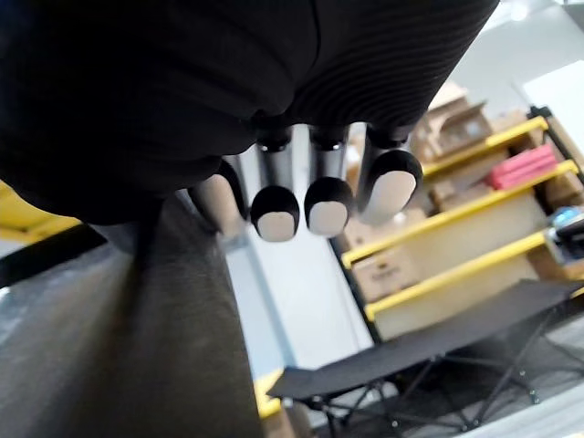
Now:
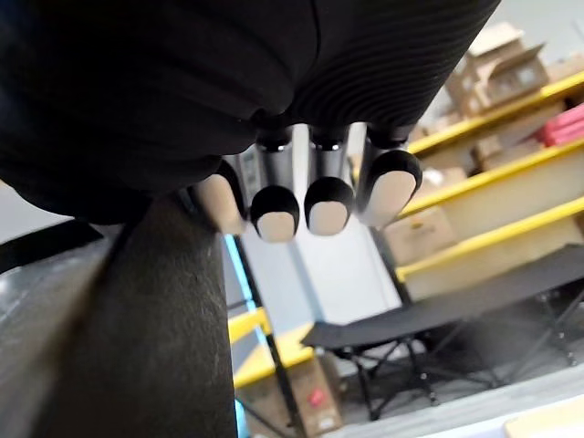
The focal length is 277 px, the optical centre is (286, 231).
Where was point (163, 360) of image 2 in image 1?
on the gripper
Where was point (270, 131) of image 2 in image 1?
on the gripper
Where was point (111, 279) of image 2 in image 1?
on the gripper
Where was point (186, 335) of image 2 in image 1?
on the gripper
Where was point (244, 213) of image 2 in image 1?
on the gripper
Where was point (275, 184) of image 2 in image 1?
on the gripper
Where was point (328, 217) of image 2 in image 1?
moved
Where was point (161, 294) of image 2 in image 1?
on the gripper
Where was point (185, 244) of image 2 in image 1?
on the gripper
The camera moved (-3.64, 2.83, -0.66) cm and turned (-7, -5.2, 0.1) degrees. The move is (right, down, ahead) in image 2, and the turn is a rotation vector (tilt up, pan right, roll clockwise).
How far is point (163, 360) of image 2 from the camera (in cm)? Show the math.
Match in image 1: it moves with the camera, so can't triangulate
Estimated depth ≈ 6.4 cm
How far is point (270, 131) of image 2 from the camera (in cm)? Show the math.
Match in image 1: it moves with the camera, so can't triangulate
Estimated depth ≈ 9.8 cm
